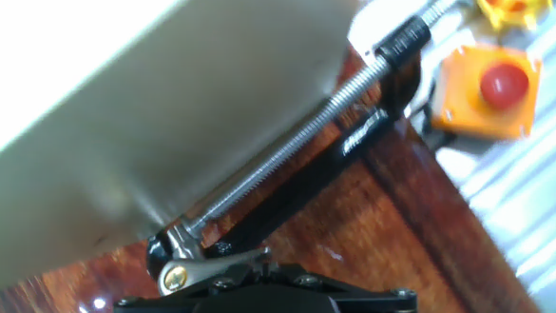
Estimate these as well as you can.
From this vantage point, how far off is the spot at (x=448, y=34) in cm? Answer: About 44.8 cm
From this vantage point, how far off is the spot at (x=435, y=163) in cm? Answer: About 44.1 cm
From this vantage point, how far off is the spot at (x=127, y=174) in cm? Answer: About 13.7 cm
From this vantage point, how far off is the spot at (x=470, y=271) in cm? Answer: About 43.2 cm
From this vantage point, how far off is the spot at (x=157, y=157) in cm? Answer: About 14.4 cm
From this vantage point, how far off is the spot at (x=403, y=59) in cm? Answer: About 32.5 cm
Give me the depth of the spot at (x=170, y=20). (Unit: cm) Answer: About 7.7 cm
